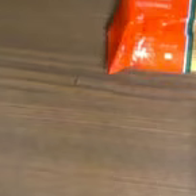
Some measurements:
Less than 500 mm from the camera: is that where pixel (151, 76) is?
Yes
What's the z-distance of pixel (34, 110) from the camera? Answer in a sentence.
The distance between the lens and pixel (34, 110) is 15.4 in.
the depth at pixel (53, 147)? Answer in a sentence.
From the viewpoint of this photo, pixel (53, 147) is 15.3 in away.
